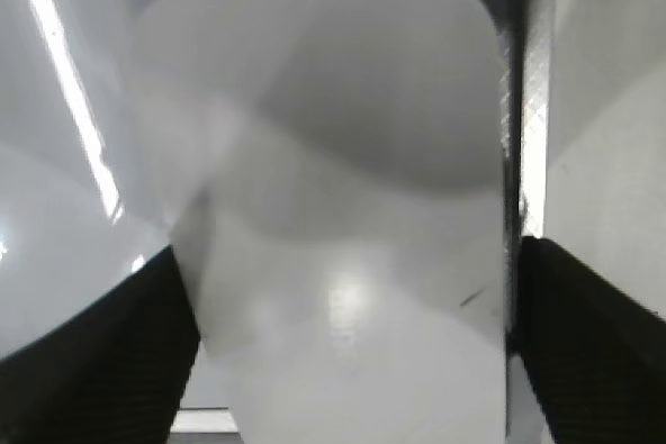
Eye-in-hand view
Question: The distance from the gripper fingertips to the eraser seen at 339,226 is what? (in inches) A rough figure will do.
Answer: About 1 inch

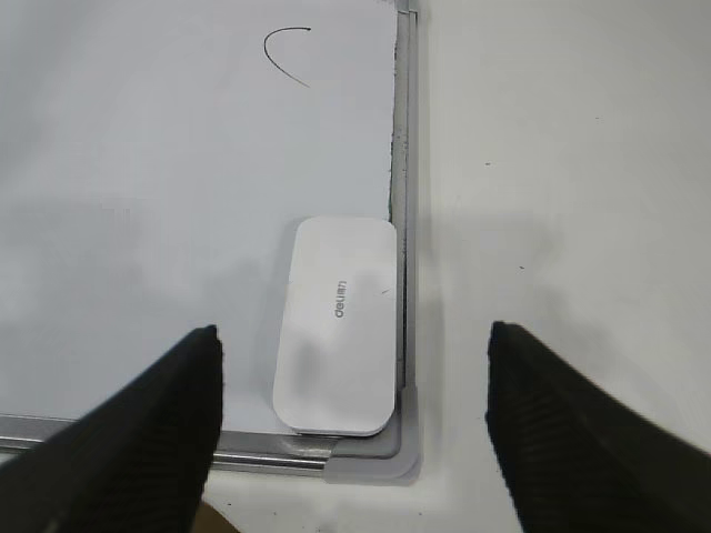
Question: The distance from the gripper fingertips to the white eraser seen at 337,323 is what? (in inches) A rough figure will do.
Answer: About 7 inches

